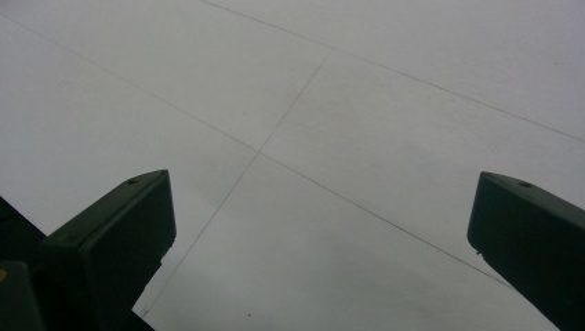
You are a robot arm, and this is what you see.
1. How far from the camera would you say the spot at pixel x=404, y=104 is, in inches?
The spot at pixel x=404, y=104 lies at roughly 7.3 inches from the camera.
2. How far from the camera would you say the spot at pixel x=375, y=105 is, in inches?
The spot at pixel x=375, y=105 lies at roughly 7.4 inches from the camera.
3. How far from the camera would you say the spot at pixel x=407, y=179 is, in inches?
The spot at pixel x=407, y=179 lies at roughly 6.6 inches from the camera.
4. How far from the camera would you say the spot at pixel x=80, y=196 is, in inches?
The spot at pixel x=80, y=196 lies at roughly 7.4 inches from the camera.
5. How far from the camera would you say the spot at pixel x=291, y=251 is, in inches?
The spot at pixel x=291, y=251 lies at roughly 6.3 inches from the camera.
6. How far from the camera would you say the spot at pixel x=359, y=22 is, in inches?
The spot at pixel x=359, y=22 lies at roughly 8.5 inches from the camera.
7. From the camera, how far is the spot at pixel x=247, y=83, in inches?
Relative to the camera, the spot at pixel x=247, y=83 sits at a depth of 8.2 inches.
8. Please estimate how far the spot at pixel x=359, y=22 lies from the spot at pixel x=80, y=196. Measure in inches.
In the real scene, the spot at pixel x=359, y=22 and the spot at pixel x=80, y=196 are separated by 8.7 inches, point to point.
